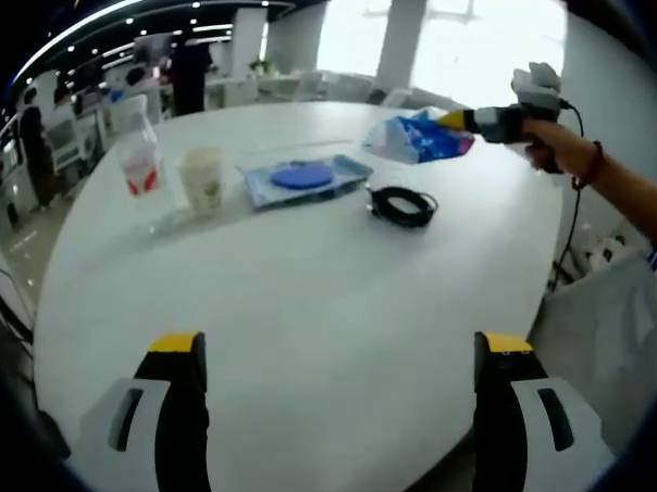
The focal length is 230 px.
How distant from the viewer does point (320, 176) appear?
37.2cm

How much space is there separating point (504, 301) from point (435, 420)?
0.604 feet

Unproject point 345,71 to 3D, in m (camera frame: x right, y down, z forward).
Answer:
(0.250, -2.931, 3.063)

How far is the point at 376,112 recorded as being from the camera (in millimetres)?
1010

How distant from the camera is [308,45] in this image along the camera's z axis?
11.131 ft

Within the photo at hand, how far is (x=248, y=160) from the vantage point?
42.3 cm

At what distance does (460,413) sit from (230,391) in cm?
19.1

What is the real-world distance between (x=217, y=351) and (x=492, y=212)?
1.729 feet

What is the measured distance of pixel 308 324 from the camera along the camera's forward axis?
0.195 m

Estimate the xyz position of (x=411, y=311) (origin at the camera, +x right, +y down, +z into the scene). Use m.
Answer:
(0.083, 0.066, 0.215)

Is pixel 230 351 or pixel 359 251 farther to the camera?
pixel 359 251

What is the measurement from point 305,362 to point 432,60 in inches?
121.72

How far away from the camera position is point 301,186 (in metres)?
0.342

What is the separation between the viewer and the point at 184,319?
0.176 metres

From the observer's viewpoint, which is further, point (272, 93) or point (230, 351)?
point (272, 93)

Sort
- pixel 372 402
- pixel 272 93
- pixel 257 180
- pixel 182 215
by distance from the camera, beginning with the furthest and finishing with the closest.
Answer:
pixel 272 93 → pixel 257 180 → pixel 182 215 → pixel 372 402

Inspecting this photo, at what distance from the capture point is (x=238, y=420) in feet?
0.408

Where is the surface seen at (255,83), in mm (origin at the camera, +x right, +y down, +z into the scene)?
(-1004, -2138, 2391)

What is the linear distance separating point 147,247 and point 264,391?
0.226 meters

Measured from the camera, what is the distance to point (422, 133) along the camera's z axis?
10.45 inches

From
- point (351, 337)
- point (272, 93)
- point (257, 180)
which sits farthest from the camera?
point (272, 93)

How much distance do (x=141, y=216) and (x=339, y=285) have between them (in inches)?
12.21
